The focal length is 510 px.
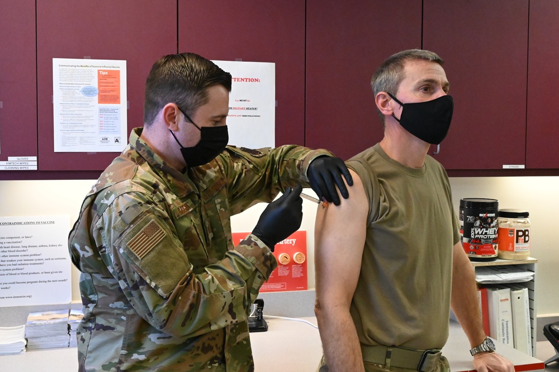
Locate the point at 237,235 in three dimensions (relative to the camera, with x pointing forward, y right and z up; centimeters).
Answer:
(248, -20, -25)

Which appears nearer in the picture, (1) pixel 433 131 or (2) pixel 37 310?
(1) pixel 433 131

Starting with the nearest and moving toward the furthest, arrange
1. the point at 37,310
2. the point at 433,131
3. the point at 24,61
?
the point at 433,131, the point at 24,61, the point at 37,310

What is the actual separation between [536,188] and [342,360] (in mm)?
2110

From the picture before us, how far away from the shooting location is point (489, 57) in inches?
92.6

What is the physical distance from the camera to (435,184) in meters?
1.56

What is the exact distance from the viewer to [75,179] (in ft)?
6.49

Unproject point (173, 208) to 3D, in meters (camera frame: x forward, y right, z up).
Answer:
(1.19, -0.25, -0.05)

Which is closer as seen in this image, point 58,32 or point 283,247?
point 58,32

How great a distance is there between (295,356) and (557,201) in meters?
1.88

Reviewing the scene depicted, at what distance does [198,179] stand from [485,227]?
162cm

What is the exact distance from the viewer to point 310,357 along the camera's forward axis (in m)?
2.04

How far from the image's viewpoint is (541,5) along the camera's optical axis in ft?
7.86

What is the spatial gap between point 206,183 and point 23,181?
50.7 inches

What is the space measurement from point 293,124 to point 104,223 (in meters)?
1.21

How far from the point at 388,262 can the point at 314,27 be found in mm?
1170

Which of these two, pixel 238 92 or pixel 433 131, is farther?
pixel 238 92

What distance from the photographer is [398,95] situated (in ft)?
5.05

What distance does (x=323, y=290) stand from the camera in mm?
1382

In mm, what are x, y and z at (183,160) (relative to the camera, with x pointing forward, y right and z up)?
(1299, -248, 65)

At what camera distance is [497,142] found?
7.83ft

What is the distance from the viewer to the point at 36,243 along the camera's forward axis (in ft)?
7.46

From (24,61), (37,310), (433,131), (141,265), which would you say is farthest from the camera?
(37,310)
